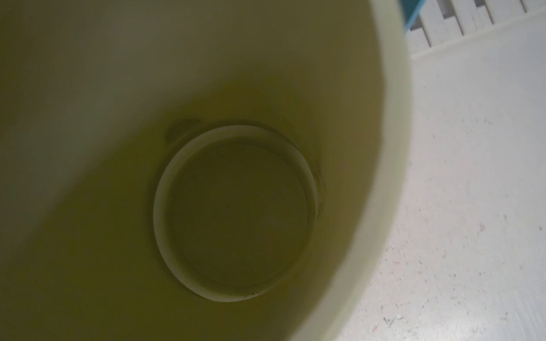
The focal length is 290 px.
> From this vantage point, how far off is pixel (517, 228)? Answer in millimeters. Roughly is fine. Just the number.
246
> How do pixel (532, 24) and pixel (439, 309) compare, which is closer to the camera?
pixel (439, 309)
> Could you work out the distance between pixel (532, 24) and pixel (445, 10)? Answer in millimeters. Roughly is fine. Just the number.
86
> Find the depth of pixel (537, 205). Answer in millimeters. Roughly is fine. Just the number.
250
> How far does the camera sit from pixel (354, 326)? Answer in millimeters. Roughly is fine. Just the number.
232
